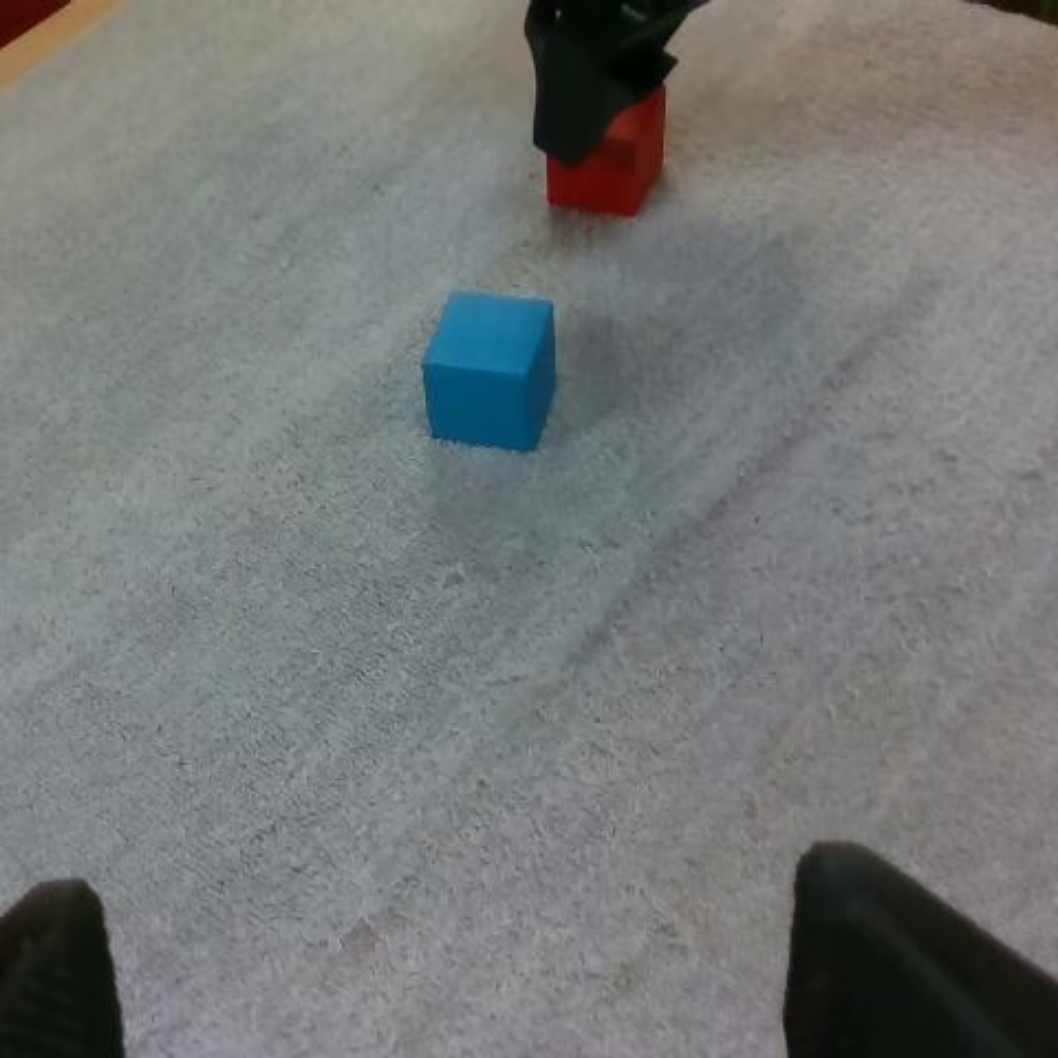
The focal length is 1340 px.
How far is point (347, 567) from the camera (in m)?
0.474
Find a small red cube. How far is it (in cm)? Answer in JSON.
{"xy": [613, 177], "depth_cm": 55.9}
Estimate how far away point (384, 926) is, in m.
0.389
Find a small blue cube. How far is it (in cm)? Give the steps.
Location: (488, 369)
Edge pixels: (482, 444), (497, 295)
Size in pixels = √((497 - 482)² + (444 - 295)²) = 150 px
Real size ≈ 5.4 cm
Depth = focal length · real size / size in pixels = 1340 · 5.4 / 150 = 48.2 cm
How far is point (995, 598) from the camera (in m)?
0.427
